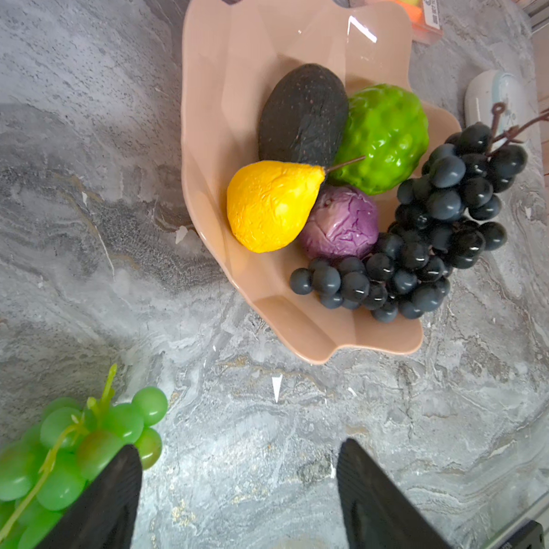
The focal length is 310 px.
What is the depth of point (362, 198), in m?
0.22
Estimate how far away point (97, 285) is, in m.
0.19
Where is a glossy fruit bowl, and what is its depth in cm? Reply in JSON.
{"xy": [249, 40], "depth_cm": 20.0}
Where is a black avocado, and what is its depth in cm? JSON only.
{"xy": [304, 117], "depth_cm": 19.6}
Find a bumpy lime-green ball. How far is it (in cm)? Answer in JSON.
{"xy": [386, 128], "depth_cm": 20.6}
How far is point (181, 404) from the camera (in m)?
0.21
